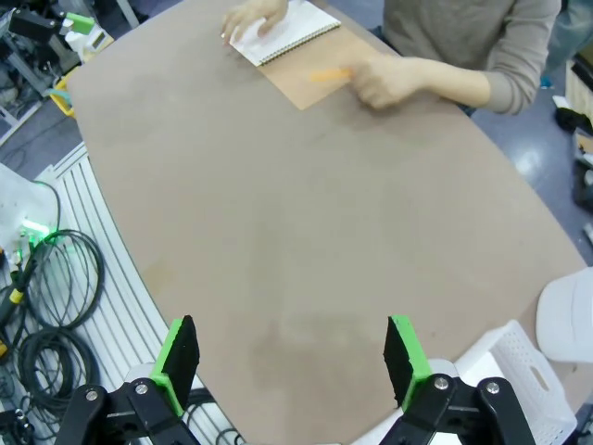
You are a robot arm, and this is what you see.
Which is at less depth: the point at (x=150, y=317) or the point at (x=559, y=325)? the point at (x=559, y=325)
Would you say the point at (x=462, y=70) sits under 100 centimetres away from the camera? yes
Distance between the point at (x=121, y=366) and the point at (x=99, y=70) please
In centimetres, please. around 64.8 centimetres
